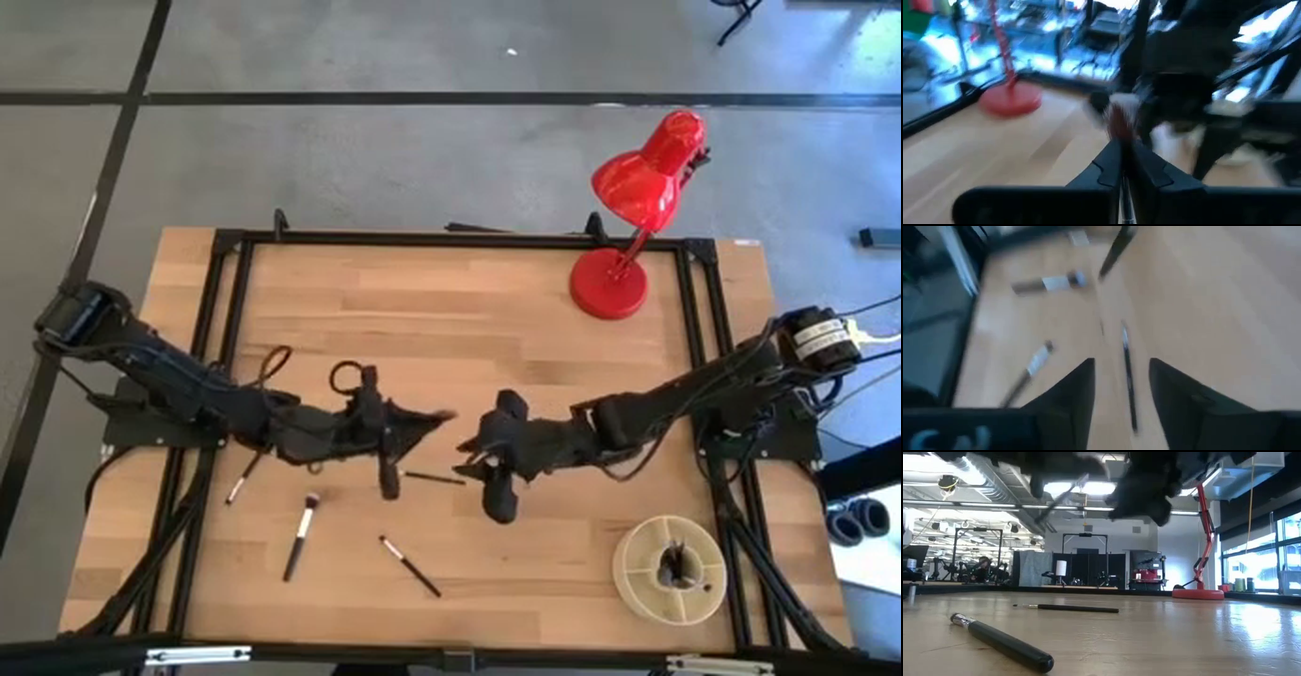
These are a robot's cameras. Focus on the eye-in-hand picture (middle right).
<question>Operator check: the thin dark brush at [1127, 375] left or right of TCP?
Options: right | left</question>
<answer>right</answer>
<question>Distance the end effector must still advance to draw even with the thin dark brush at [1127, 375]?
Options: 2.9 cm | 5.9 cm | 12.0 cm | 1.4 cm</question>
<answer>12.0 cm</answer>
